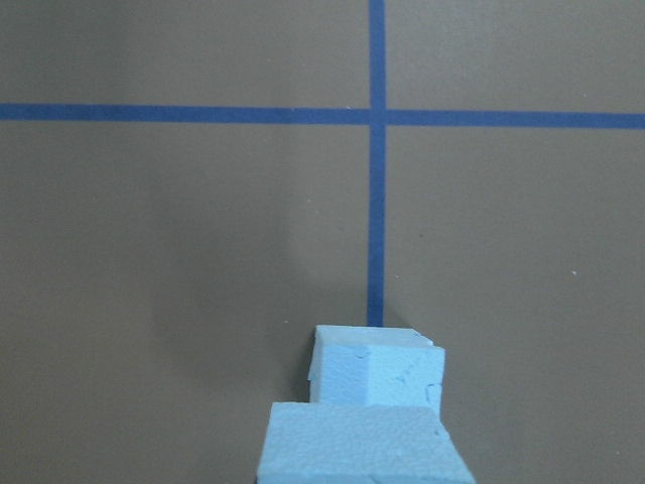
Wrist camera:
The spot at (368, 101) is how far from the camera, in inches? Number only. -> 11.2
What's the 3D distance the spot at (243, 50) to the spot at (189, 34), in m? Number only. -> 0.033
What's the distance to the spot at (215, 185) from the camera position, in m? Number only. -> 0.279
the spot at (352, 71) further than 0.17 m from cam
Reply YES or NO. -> YES.
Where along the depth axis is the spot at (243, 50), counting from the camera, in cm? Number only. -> 28.1
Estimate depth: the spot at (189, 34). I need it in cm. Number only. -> 28.0
